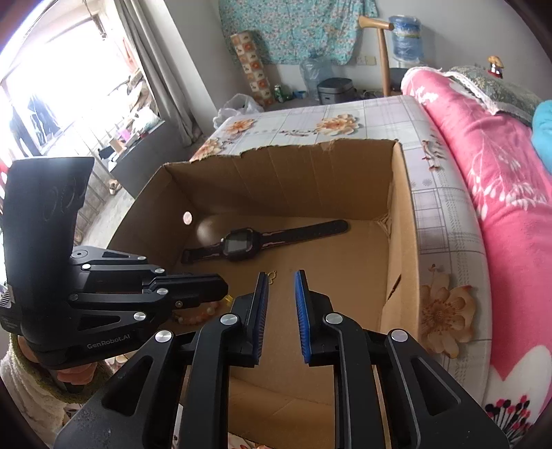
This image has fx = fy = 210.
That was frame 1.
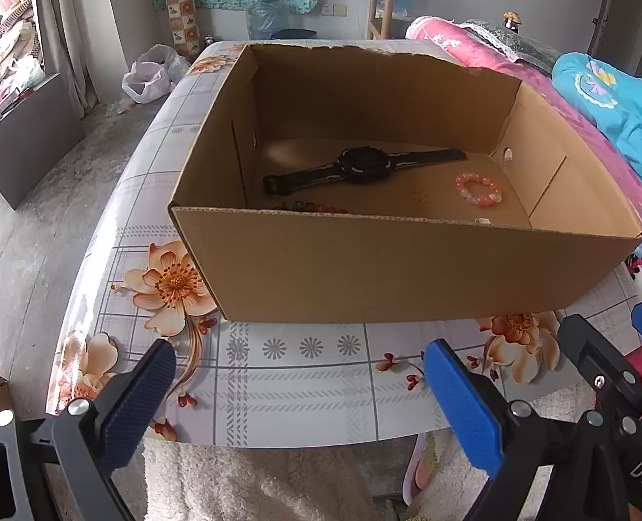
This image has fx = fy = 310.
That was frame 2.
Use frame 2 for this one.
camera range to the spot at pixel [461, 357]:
19.4 cm.
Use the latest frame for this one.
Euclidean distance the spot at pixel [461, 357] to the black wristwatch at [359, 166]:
18.6 cm.
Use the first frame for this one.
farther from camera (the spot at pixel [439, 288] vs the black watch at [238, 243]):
The black watch at [238, 243].
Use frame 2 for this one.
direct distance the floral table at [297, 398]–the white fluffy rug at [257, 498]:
9.0 cm.
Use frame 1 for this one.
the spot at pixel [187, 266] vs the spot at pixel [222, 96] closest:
The spot at pixel [187, 266].
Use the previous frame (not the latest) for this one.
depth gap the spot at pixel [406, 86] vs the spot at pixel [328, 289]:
27.7 cm.
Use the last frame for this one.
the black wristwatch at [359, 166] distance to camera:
27.4 cm.
